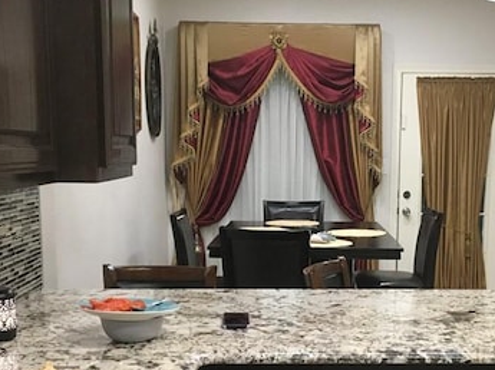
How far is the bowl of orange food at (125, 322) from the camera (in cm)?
194.5
